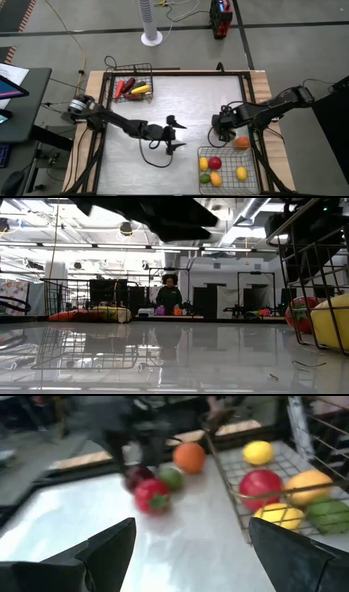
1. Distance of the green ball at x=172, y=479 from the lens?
About 37.5 centimeters from the camera.
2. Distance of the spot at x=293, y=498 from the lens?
About 26.7 centimeters from the camera.
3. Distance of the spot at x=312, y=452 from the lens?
About 37.3 centimeters from the camera.
